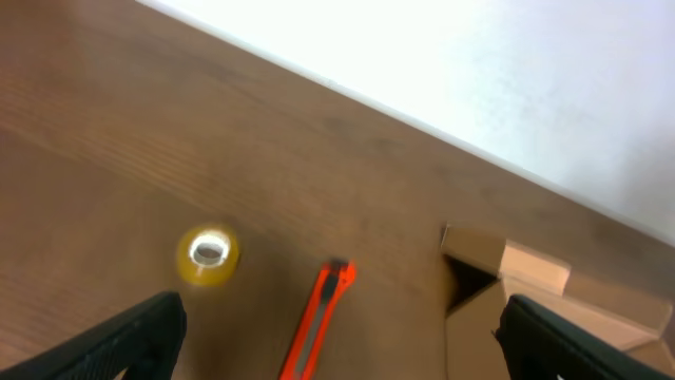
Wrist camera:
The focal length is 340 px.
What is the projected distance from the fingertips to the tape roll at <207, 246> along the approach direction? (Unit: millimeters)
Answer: 206 mm
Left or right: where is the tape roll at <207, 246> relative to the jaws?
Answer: Left
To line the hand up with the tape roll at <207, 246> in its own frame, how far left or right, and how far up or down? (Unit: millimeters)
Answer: Left 130 mm and down 125 mm
